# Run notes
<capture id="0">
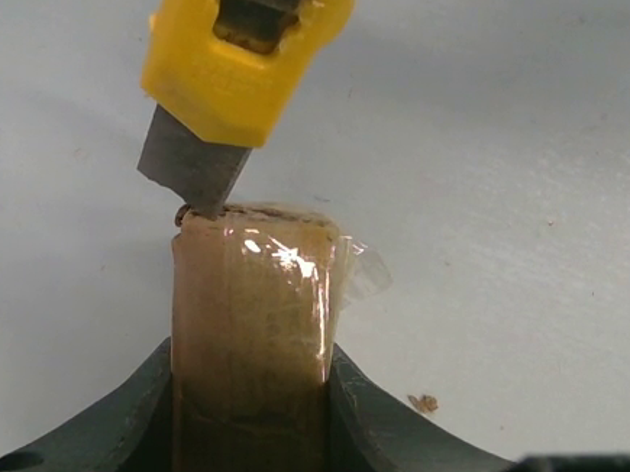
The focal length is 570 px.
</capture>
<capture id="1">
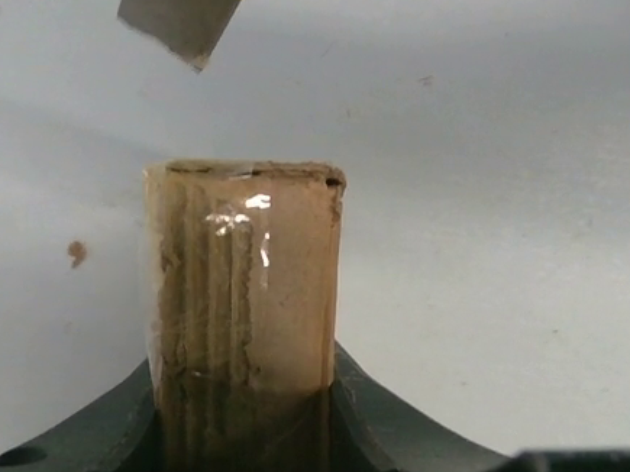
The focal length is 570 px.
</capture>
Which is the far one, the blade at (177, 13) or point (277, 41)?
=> point (277, 41)
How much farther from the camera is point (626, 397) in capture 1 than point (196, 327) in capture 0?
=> 13.4 cm
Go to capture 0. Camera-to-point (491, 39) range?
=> 24.0 cm
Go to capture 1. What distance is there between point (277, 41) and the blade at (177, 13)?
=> 14.9 cm
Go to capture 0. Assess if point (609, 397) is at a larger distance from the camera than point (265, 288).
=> yes
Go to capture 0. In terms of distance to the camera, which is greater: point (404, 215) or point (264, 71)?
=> point (404, 215)
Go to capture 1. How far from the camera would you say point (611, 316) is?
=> 23.8 cm
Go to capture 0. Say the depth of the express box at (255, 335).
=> 10.6 cm
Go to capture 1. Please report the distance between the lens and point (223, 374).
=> 10.1 cm
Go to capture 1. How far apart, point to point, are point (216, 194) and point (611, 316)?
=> 20.0 cm
